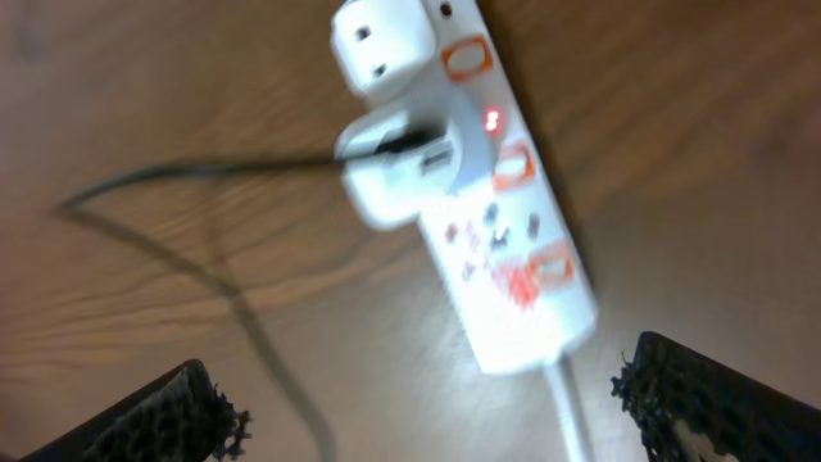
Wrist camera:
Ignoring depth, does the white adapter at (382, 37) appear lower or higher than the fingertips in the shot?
higher

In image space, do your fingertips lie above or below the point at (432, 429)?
above

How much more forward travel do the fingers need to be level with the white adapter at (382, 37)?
146 millimetres

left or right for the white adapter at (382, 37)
left

